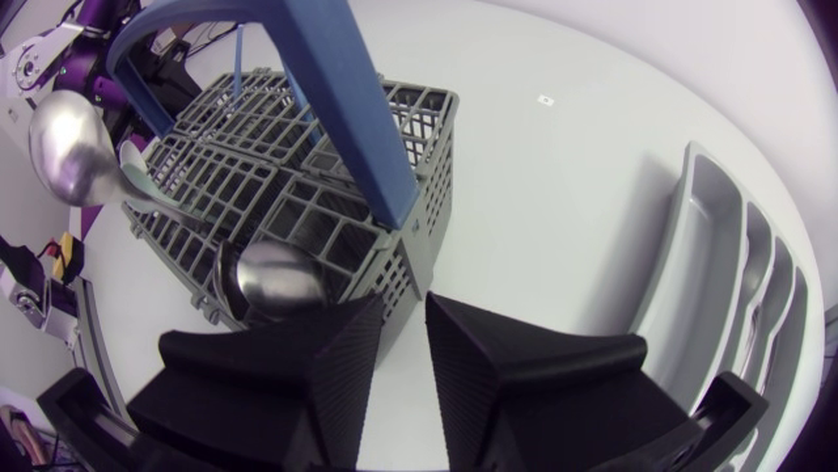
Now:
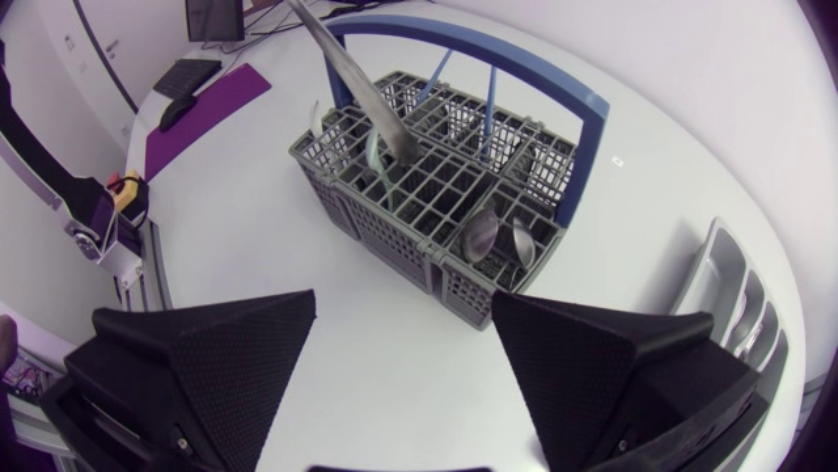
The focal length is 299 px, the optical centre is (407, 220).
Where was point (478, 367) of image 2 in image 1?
[383, 400]
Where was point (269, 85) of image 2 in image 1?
hidden
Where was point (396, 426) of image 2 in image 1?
out of view
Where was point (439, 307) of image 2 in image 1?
hidden
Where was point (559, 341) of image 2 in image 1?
on the gripper
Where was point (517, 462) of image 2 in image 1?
out of view
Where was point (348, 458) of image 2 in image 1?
out of view
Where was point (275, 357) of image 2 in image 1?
on the gripper
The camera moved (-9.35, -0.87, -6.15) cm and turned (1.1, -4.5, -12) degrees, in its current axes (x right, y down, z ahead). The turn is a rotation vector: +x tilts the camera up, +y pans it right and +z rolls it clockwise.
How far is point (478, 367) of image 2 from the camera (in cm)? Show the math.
In image 1: (383, 400)
Lens distortion: too large to triangulate
Estimated depth ≈ 24.2 cm
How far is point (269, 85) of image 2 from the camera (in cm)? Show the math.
In image 1: hidden, so can't triangulate
Estimated depth ≈ 54.2 cm
